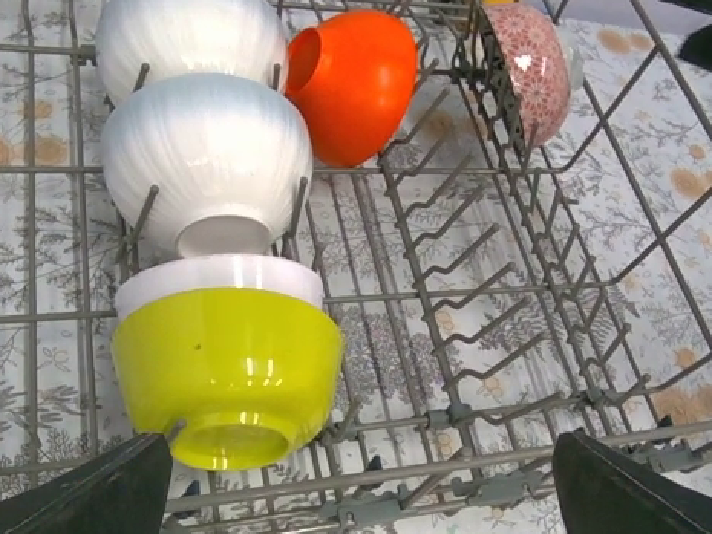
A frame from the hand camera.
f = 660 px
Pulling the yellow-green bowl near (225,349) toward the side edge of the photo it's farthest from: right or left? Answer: right
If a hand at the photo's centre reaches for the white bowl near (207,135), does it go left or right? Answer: left
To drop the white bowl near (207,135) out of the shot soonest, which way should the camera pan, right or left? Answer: right
